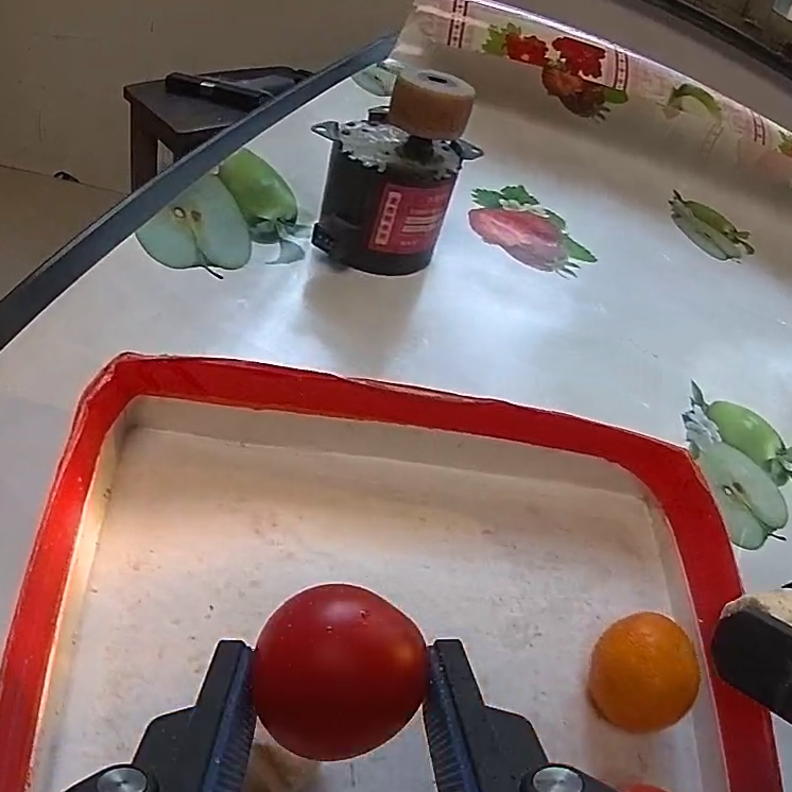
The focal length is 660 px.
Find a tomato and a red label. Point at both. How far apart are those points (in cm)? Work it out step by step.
Tomato: pixel (337, 664), depth: about 10.8 cm
Red label: pixel (408, 212), depth: about 26.0 cm
Gap across the image: about 15.1 cm
Depth gap = 26.0 - 10.8 = 15.2 cm
Straight-line distance = sqrt(gap across the image^2 + depth gap^2) = sqrt(15.1^2 + 15.2^2) = 21.4 cm
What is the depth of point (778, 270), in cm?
40.1
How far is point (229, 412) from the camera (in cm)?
20.4
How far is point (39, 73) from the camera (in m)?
1.324
